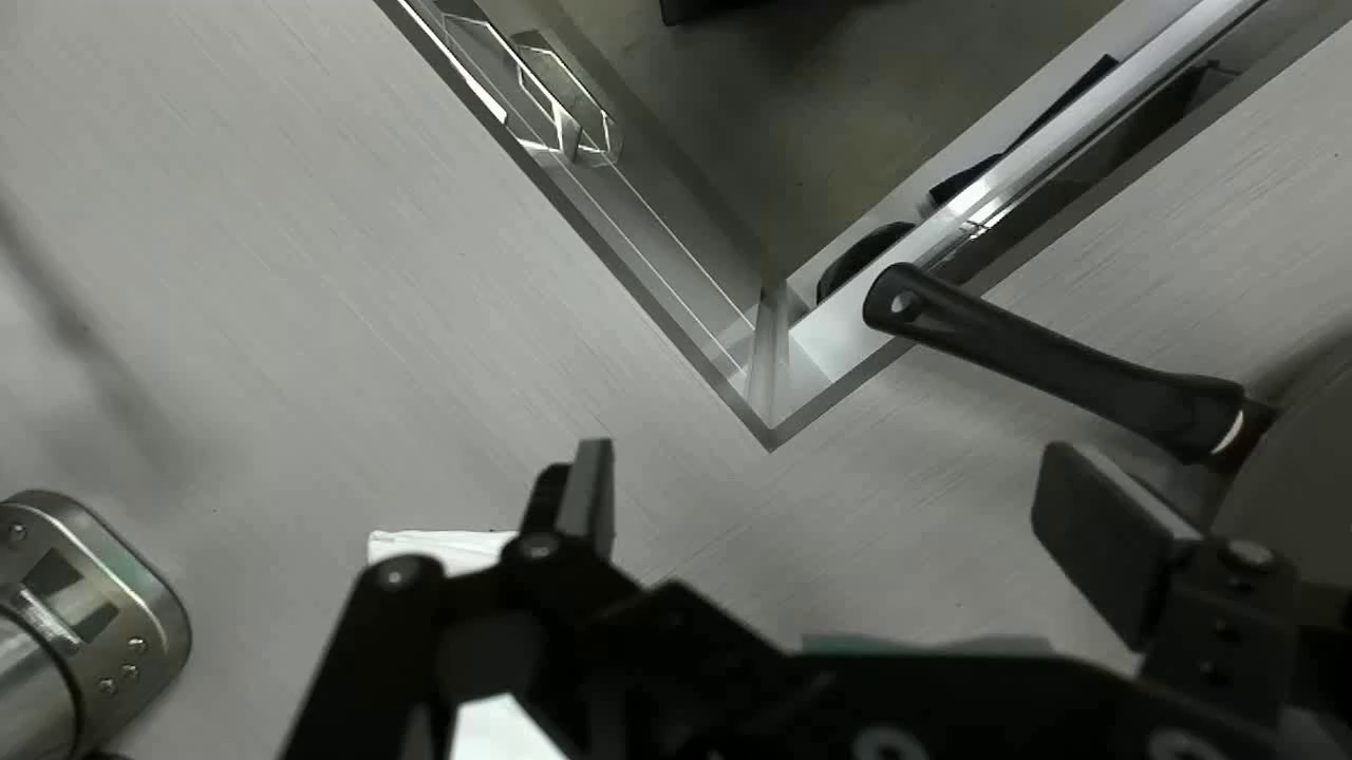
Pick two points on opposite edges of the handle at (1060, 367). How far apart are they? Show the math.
Real size ≈ 19.7 cm
Endpoints: (866, 297), (1256, 439)
Size in pixels = √((1256 − 866)² + (439 − 297)²) = 415 px
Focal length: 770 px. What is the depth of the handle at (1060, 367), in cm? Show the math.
Distance = focal length × real size ÷ size in pixels = 770 × 19.7 ÷ 415 = 36.6 cm
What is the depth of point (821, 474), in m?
0.450
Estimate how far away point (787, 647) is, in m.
0.484
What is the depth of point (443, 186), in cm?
44.4
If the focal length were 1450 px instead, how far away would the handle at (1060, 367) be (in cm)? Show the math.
Distance = focal length × real size ÷ size in pixels = 1450 × 19.7 ÷ 415 = 68.8 cm
